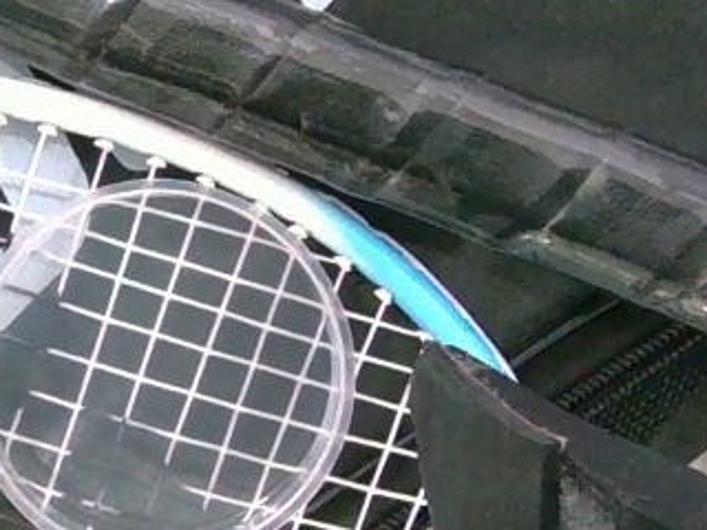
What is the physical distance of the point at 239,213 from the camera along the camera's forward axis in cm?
17.0

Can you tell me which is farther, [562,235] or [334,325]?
[334,325]

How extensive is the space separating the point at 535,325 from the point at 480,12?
0.06 meters

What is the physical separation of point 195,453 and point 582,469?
9.4cm

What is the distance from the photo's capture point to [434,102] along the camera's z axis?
0.493ft

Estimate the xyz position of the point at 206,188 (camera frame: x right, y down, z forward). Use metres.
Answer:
(-0.026, -0.013, 0.168)

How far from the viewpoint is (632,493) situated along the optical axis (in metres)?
0.09

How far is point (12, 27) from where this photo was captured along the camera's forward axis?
0.15 metres

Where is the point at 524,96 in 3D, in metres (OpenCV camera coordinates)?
(0.026, -0.026, 0.156)

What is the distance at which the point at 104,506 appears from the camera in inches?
6.71

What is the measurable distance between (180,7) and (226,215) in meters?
0.04

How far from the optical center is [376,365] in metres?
0.18

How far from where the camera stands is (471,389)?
121 mm

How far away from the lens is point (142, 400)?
0.17 meters

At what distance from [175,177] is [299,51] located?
3.7 centimetres

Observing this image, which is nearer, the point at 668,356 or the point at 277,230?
the point at 277,230

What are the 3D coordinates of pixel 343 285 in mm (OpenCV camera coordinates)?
(-2, 4, 177)

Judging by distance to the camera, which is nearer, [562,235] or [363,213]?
[562,235]

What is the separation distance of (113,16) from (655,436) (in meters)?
0.13

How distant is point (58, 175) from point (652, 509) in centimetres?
12.2

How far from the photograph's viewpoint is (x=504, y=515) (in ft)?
0.35
